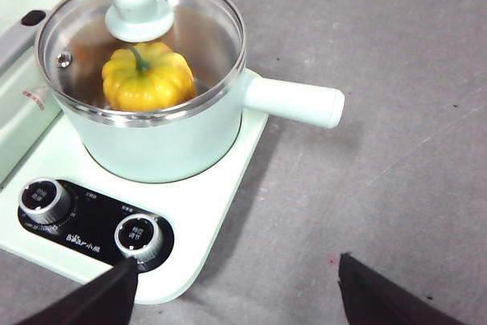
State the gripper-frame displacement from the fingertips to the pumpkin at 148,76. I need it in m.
0.077 m to the left, 0.043 m up and 0.218 m forward
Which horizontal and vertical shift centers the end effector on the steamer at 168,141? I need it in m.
0.052 m to the left and 0.003 m up
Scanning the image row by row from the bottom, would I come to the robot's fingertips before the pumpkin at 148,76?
yes
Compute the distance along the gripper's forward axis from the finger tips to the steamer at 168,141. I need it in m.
0.156 m
